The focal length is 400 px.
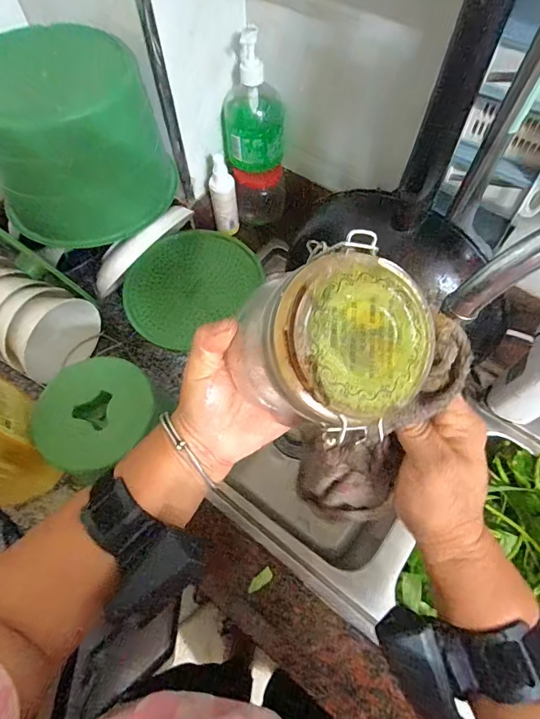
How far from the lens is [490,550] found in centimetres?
25.5

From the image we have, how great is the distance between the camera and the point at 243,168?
589 mm

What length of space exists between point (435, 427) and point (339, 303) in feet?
0.34

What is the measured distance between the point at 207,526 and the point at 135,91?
1.577 ft

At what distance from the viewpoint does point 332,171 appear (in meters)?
0.60

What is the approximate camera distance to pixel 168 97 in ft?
1.59

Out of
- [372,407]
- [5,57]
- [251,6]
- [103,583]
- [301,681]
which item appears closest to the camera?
[372,407]

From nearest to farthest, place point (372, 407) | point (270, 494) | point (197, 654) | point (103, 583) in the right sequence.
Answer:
point (372, 407), point (103, 583), point (270, 494), point (197, 654)

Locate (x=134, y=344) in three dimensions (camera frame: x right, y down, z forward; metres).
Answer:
(-0.196, -0.021, 0.576)

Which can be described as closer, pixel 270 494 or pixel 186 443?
pixel 186 443

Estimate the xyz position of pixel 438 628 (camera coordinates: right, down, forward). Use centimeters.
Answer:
(10.6, 16.9, 25.0)

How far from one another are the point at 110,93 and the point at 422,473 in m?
0.43

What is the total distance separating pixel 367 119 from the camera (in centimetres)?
52.5

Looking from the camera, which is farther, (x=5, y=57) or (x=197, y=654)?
(x=197, y=654)

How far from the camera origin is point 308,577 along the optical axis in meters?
0.46

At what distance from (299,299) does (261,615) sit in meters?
0.40

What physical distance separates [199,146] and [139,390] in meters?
0.38

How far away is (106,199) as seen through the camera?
43.6 cm

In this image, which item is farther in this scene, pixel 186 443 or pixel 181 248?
pixel 181 248

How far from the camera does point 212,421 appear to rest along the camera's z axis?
0.28 meters

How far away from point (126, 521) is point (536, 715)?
267 millimetres

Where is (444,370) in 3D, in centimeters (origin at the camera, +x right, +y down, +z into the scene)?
(10.3, 0.6, 23.4)

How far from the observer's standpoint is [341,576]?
47.7 cm
